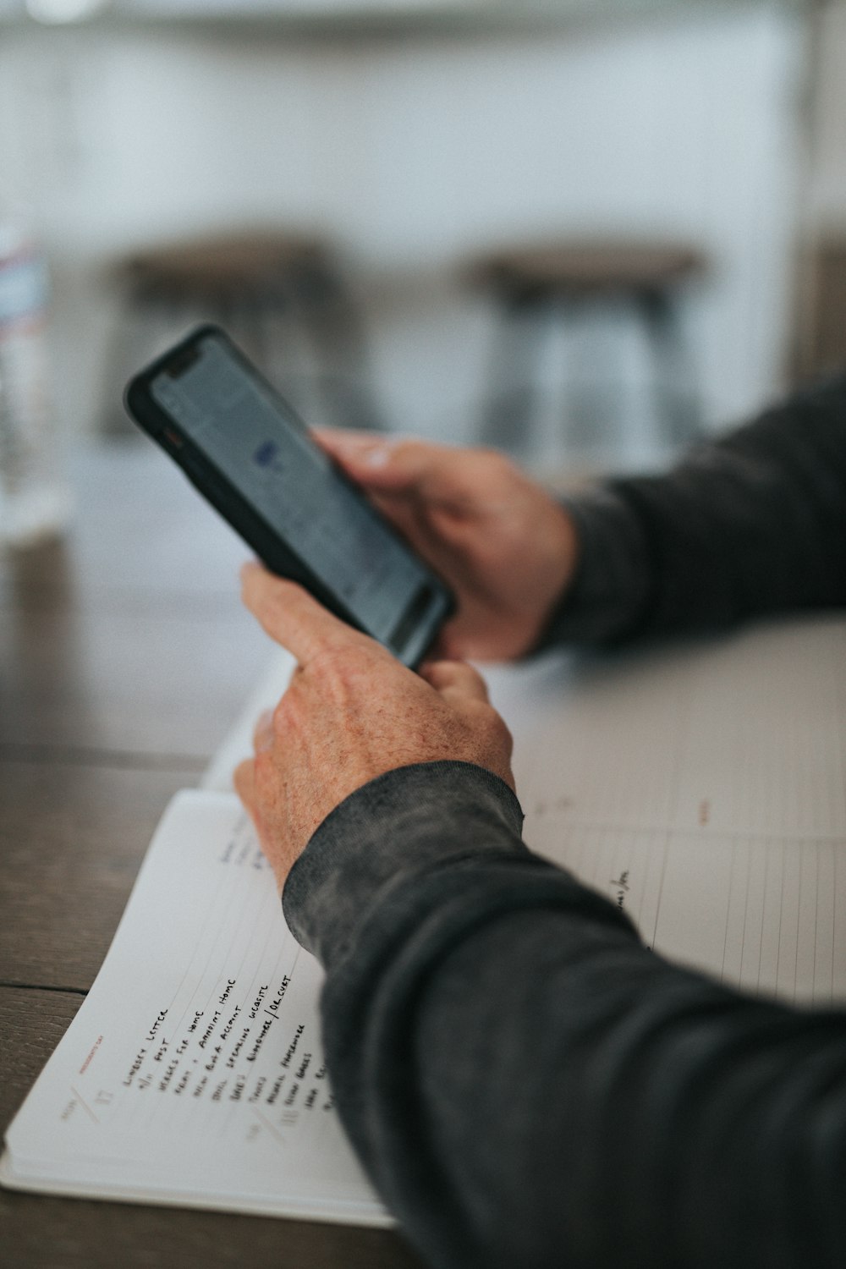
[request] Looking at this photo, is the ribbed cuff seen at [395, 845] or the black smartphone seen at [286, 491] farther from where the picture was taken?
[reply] The black smartphone.
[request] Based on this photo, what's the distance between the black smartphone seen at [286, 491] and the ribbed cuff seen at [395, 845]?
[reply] 20.1 centimeters.
